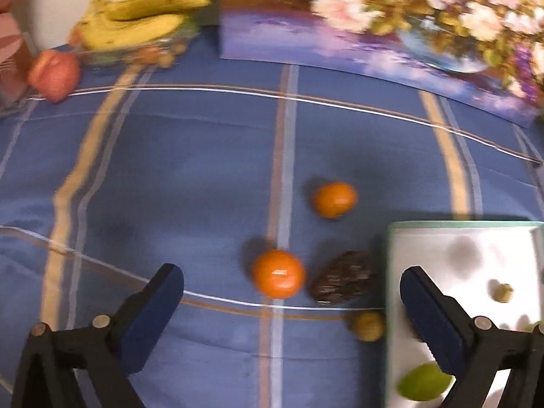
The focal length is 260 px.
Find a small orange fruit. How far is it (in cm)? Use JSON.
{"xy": [279, 274], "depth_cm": 18.4}
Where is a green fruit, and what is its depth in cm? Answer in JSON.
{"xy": [423, 384], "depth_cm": 14.9}
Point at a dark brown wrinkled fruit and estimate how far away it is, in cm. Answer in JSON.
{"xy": [348, 276], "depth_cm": 19.1}
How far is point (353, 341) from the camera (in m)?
0.191
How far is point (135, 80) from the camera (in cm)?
28.5
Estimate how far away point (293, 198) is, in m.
0.239
